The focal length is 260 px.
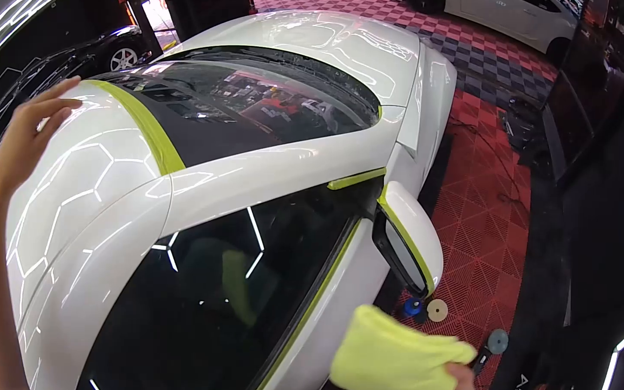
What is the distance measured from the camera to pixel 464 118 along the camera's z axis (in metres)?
2.168

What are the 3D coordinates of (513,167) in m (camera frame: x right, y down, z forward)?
(1.730, -0.263, 1.766)

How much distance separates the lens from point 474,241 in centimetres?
145.9

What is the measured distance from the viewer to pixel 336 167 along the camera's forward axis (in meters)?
0.497

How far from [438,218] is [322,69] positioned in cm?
119.2

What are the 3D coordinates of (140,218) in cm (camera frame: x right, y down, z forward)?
(-20.5, 2.6, 26.8)

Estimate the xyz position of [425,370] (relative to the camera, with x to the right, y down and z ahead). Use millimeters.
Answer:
(151, 226, 264)

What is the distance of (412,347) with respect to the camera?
0.893ft

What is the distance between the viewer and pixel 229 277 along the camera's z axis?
526 millimetres

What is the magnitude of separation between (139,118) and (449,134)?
88.96 inches

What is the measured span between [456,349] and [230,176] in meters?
0.382

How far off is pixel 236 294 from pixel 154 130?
0.364m

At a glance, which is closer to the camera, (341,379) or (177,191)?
(177,191)

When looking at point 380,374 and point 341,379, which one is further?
point 341,379

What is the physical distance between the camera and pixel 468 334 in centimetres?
114.3

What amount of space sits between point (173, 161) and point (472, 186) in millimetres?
1966

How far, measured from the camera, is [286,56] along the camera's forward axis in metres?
1.062

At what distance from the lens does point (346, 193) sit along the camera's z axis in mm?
522

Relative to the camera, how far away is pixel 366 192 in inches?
22.76

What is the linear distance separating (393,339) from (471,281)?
4.532 ft
